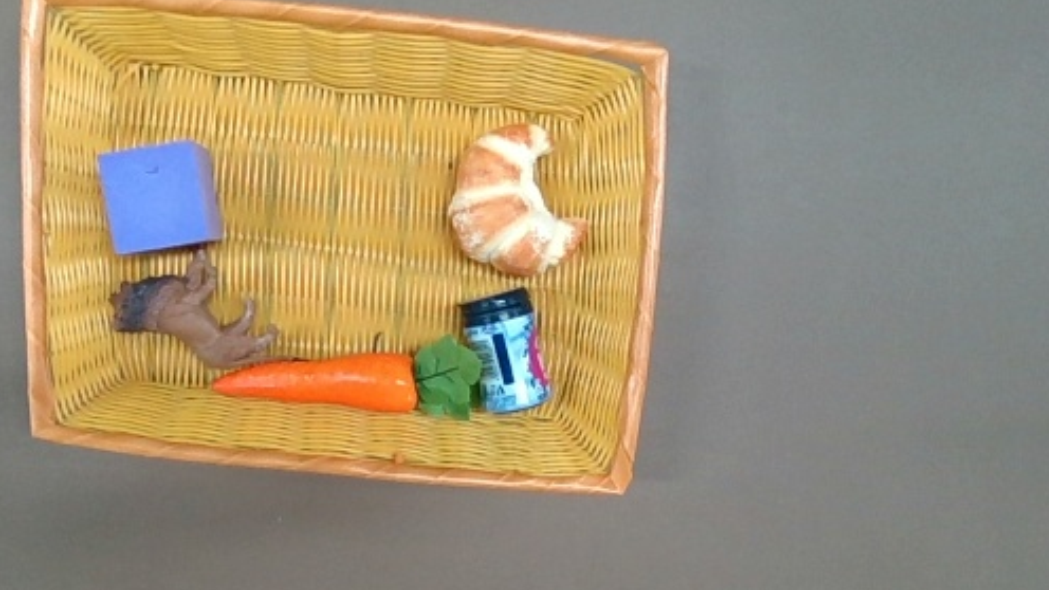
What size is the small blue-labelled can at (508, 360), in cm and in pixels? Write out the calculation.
Physical size ≈ 7.7 cm
Edges: (492, 297), (522, 410)
Apparent size = √((522 - 492)² + (410 - 297)²) = 117 px
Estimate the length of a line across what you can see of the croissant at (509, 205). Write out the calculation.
Physical size ≈ 9.4 cm
Edges: (480, 139), (540, 272)
Apparent size = √((540 - 480)² + (272 - 139)²) = 146 px
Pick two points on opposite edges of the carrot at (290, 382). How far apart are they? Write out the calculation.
Physical size ≈ 13.6 cm
Edges: (214, 382), (413, 382)
Apparent size = 413 - 214 = 199 px
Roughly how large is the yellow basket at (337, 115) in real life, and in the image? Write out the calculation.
Physical size ≈ 38.6 cm
Edges: (24, 211), (655, 271)
Apparent size = √((655 - 24)² + (271 - 211)²) = 634 px
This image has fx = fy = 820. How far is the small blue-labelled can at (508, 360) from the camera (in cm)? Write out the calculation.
Depth = focal length · physical size / apparent size = 820 · 7.7 / 117 = 54.0 cm
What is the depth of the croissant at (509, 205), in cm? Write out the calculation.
Depth = focal length · physical size / apparent size = 820 · 9.4 / 146 = 52.8 cm
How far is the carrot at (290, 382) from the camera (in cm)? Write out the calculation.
Depth = focal length · physical size / apparent size = 820 · 13.6 / 199 = 56.0 cm
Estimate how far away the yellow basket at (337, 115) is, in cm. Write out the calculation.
Depth = focal length · physical size / apparent size = 820 · 38.6 / 634 = 49.9 cm
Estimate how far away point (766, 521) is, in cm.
59.7
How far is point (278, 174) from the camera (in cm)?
55.1
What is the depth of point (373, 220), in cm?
55.8
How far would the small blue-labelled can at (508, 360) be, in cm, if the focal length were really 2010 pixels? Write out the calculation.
Depth = focal length · physical size / apparent size = 2010 · 7.7 / 117 = 132.3 cm
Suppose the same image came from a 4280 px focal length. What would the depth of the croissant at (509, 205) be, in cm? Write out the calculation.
Depth = focal length · physical size / apparent size = 4280 · 9.4 / 146 = 275.6 cm
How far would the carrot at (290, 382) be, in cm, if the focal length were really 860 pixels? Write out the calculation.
Depth = focal length · physical size / apparent size = 860 · 13.6 / 199 = 58.8 cm
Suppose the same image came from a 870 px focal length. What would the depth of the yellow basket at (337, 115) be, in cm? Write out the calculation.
Depth = focal length · physical size / apparent size = 870 · 38.6 / 634 = 53.0 cm
